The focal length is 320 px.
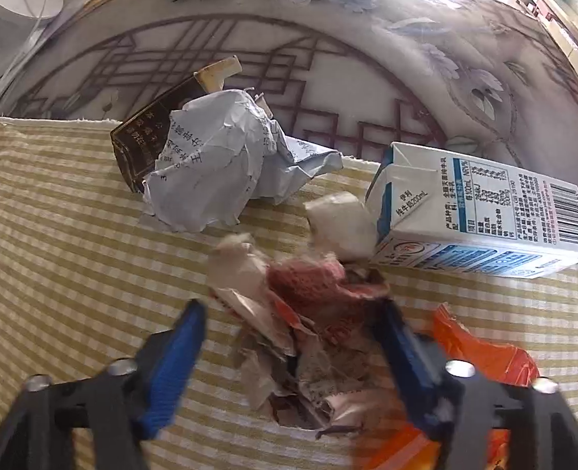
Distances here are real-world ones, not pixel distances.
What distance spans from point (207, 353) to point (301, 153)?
0.340ft

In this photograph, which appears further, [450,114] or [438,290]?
[450,114]

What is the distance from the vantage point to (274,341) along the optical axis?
0.097m

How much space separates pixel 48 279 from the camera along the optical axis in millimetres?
144

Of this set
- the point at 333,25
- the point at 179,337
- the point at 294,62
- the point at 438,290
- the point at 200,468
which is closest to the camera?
the point at 179,337

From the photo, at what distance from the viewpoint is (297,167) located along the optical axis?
14.3cm

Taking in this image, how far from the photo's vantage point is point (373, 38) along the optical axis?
0.228 metres

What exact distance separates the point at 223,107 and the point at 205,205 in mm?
40

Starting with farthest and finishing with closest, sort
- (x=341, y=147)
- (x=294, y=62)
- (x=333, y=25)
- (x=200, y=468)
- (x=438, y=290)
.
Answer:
(x=333, y=25)
(x=294, y=62)
(x=341, y=147)
(x=438, y=290)
(x=200, y=468)

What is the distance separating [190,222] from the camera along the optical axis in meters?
0.124

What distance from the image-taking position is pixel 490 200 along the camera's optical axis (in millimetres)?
104

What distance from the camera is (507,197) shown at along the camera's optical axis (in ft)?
0.343

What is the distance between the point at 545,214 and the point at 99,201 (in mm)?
232

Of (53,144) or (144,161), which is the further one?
(53,144)

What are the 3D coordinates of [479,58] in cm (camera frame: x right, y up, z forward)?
(18.4, 16.9, 22.8)

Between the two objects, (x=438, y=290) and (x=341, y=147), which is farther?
(x=341, y=147)

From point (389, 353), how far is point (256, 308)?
4.6 centimetres

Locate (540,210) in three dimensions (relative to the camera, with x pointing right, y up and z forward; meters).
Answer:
(0.107, 0.010, 0.103)

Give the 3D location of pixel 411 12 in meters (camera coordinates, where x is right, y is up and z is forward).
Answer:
(0.131, 0.237, 0.257)

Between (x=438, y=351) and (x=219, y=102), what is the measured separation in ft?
0.388

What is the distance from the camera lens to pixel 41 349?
0.128 meters

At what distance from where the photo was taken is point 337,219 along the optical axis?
110mm

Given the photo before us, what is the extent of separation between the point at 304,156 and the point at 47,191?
0.173 m
